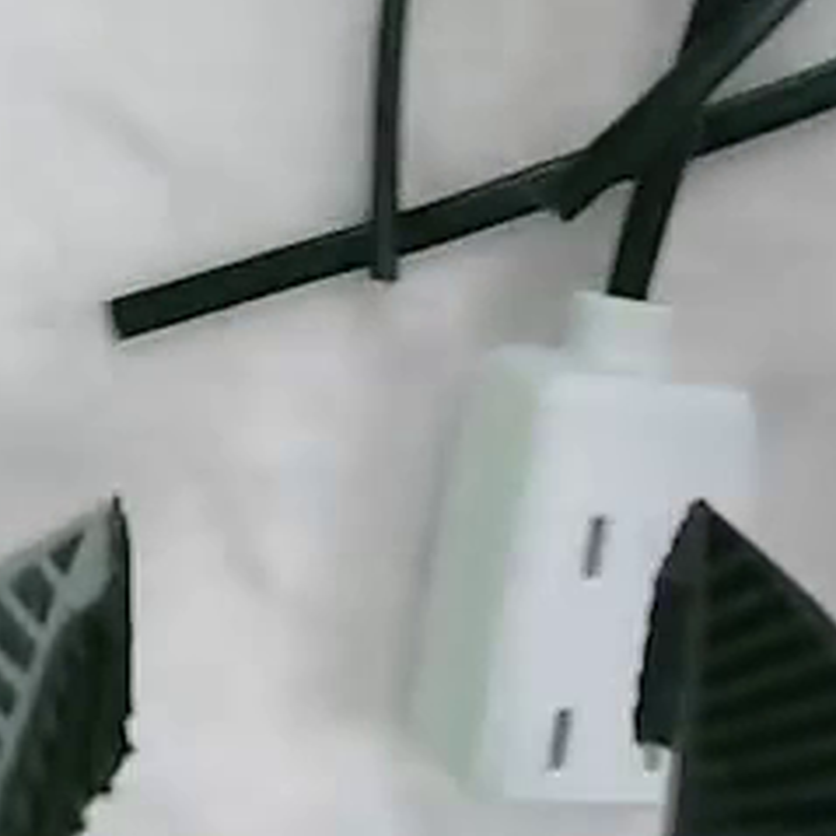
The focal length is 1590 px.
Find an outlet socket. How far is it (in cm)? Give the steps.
Location: (561, 606)
Opposite edges: (511, 799), (647, 303)
Apparent span = √((647 − 511)² + (799 − 303)²) = 514 px
Actual span ≈ 5.9 cm
Depth = focal length × actual span / apparent span = 1590 × 5.9 / 514 = 18.3 cm
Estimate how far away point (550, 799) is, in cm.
18.3
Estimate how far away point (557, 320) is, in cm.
17.3
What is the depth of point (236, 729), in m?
0.19
